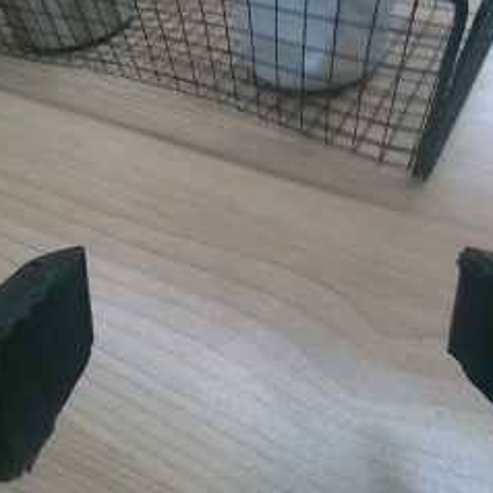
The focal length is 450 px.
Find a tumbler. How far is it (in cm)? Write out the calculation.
Location: (63, 17)
Edge pixels: (11, 25), (125, 25)
Size in the image = 125 - 11 = 114 px
Physical size ≈ 7.5 cm
Distance = focal length · physical size / size in the image = 450 · 7.5 / 114 = 29.6 cm
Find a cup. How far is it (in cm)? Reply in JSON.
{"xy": [311, 36], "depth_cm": 21.2}
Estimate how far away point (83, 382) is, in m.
0.158
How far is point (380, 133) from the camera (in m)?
0.221
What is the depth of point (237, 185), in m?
0.210
